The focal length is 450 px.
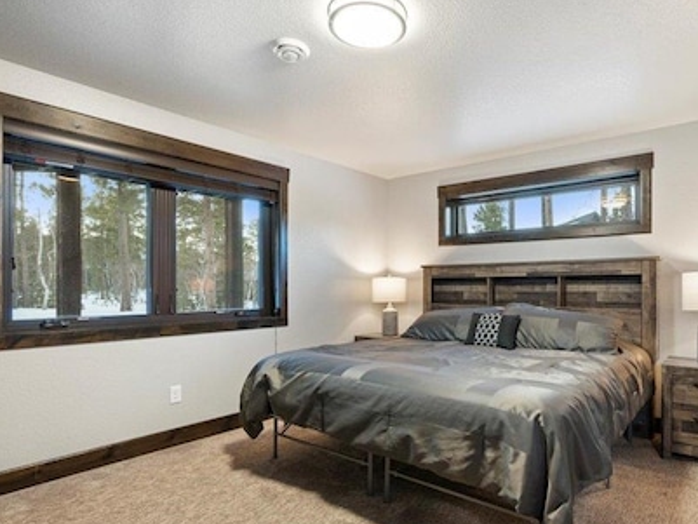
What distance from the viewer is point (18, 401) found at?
2.79 metres

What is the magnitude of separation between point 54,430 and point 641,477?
3444mm

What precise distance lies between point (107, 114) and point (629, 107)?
3477 millimetres

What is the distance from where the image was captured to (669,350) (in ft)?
10.1

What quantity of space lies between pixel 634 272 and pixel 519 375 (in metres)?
1.73

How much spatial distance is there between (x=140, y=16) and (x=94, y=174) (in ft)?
4.29

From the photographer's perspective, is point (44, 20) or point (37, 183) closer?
point (44, 20)

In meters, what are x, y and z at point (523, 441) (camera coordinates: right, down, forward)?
(0.66, 0.68, 1.60)

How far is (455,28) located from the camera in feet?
7.10

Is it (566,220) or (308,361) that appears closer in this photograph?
(308,361)

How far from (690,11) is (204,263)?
346 cm

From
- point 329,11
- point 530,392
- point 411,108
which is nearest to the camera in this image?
point 530,392

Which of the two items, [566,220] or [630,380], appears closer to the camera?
[630,380]

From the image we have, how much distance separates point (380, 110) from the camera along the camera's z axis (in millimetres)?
3237

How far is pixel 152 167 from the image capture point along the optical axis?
3.45m

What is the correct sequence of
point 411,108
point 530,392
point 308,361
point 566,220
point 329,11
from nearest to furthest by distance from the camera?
1. point 530,392
2. point 329,11
3. point 308,361
4. point 411,108
5. point 566,220

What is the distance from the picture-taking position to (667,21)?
1.96 meters

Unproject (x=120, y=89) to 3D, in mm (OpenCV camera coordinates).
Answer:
(-1407, -1084, 3156)

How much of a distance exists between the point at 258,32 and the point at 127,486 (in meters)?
2.54

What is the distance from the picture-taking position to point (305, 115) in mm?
3414

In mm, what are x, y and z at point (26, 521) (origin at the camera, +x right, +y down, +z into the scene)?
(-1502, 1243, 2344)

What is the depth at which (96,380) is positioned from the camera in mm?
3081

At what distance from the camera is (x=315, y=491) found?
2.48m
